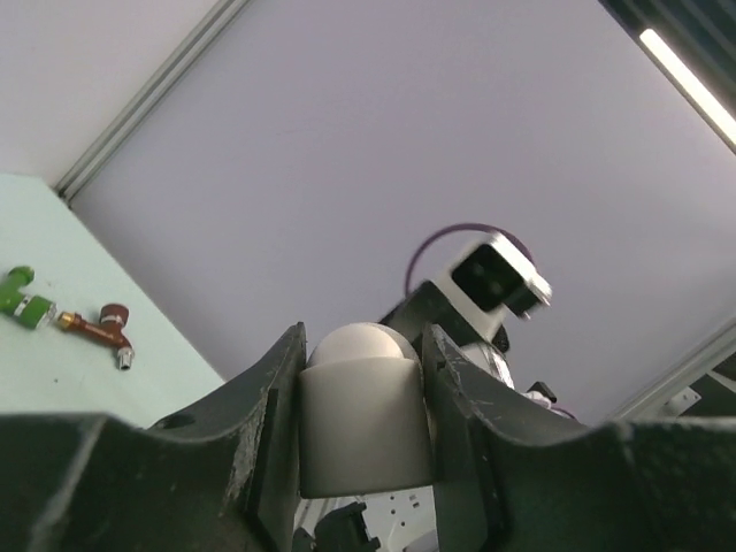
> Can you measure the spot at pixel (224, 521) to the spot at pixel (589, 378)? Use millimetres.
875
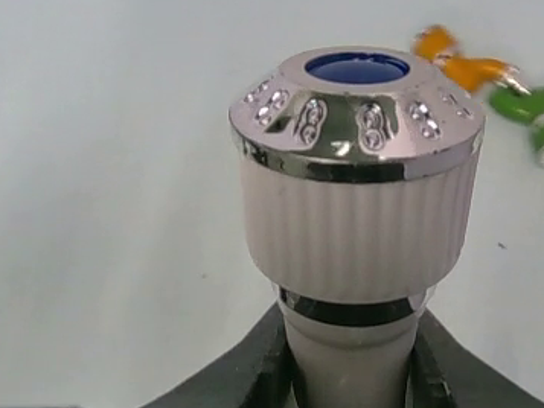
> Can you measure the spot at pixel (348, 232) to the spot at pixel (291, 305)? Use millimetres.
21
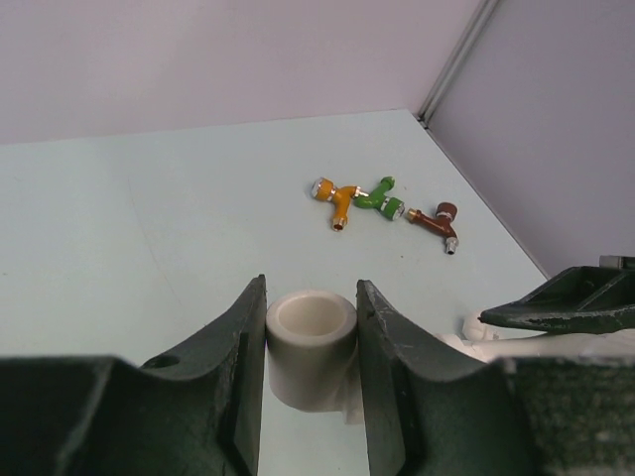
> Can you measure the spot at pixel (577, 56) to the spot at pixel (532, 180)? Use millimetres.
236
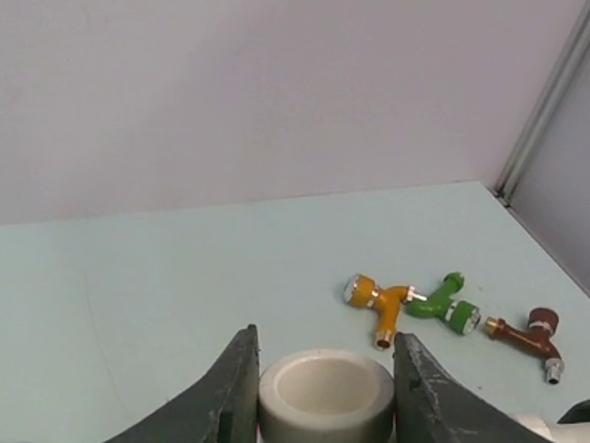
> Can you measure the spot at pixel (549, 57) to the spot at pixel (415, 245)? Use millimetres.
362
